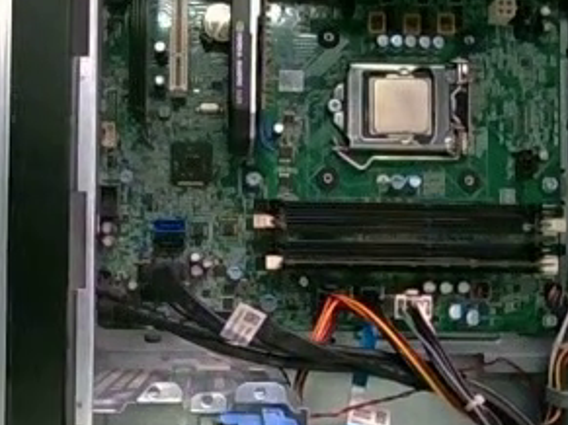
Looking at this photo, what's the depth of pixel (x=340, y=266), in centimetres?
40 cm.
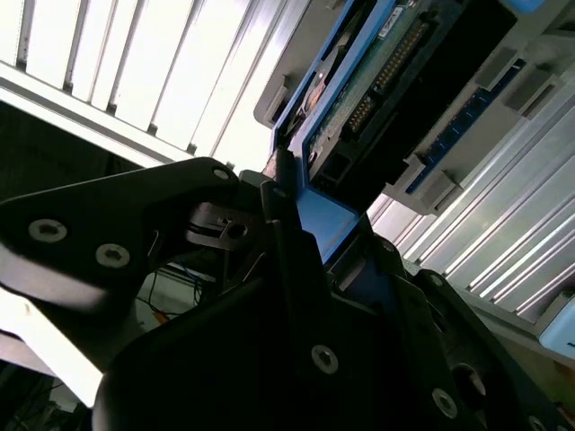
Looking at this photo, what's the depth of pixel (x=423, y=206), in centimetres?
36 cm.
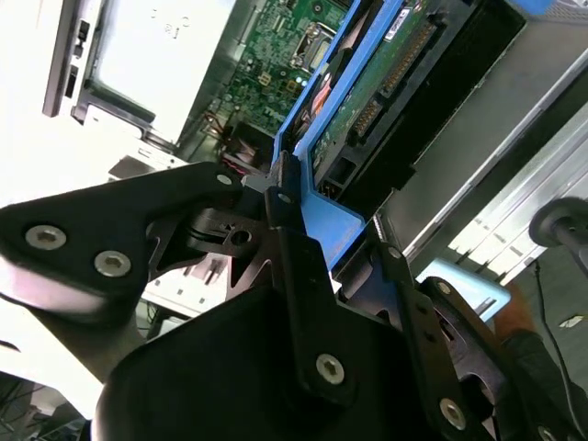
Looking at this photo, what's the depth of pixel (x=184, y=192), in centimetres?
10 cm.
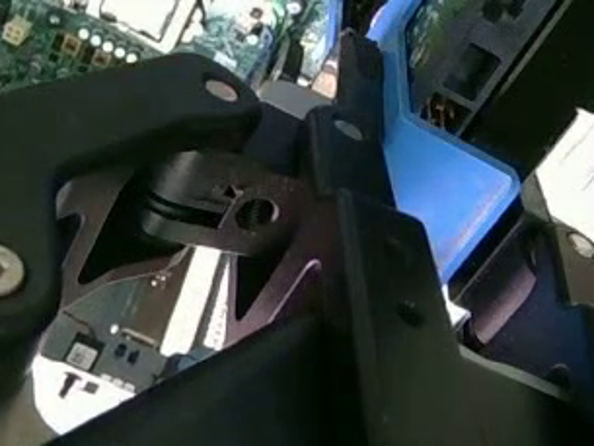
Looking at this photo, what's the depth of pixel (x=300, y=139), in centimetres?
12 cm.
